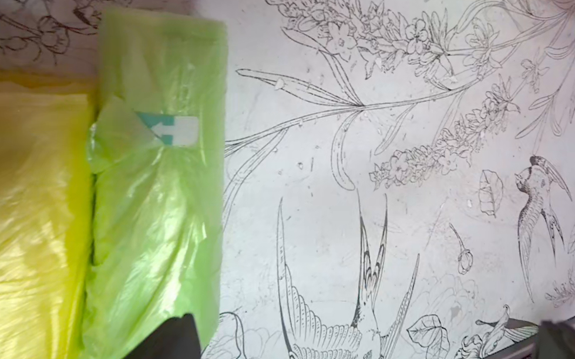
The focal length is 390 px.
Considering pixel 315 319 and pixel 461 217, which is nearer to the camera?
pixel 315 319

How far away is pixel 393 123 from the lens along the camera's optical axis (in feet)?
0.847

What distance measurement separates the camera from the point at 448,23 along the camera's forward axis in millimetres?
257

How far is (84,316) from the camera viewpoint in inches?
6.74

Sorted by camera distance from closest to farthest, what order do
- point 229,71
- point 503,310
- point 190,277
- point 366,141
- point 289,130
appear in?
point 190,277, point 229,71, point 289,130, point 366,141, point 503,310

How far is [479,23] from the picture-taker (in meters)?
0.270

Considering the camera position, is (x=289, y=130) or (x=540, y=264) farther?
(x=540, y=264)

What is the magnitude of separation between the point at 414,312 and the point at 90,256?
23.6 cm

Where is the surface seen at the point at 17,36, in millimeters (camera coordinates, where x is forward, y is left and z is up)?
(170, 100, 53)

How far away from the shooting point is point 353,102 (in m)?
0.240

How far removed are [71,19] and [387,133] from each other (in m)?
0.176

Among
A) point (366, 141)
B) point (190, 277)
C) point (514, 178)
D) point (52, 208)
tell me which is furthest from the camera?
point (514, 178)

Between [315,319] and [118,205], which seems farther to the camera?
[315,319]

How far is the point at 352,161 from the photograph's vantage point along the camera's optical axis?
0.251 metres

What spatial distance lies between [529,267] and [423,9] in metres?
0.286

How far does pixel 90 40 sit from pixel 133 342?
113 mm

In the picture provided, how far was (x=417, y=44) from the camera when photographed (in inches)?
9.83

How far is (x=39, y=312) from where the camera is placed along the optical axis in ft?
0.515

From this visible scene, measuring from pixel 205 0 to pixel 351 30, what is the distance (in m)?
0.084

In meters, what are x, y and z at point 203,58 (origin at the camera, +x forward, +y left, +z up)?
(0.149, 0.029, 0.042)

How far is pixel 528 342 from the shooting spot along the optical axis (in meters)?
0.413

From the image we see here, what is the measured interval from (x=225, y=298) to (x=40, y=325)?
0.311 feet

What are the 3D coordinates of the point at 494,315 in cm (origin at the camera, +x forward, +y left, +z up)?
(37.2, -20.2, -12.4)
